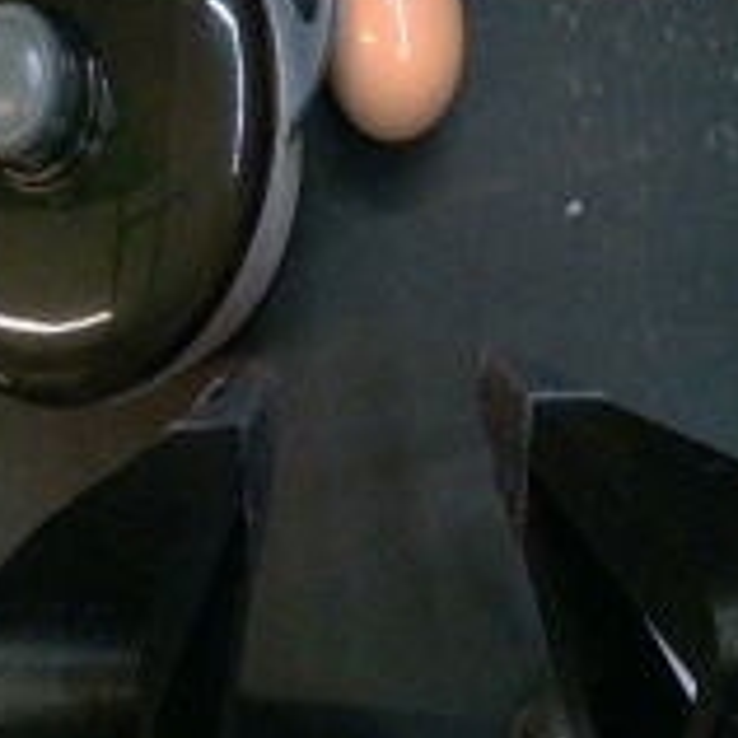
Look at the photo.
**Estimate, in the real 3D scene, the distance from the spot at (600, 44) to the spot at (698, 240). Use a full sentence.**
The 3D distance between the spot at (600, 44) and the spot at (698, 240) comes to 57 mm.

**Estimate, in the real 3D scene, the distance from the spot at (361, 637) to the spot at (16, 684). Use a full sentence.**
The 3D distance between the spot at (361, 637) and the spot at (16, 684) comes to 182 mm.

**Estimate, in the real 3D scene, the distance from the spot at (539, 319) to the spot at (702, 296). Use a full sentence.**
The 3D distance between the spot at (539, 319) and the spot at (702, 296) comes to 51 mm.

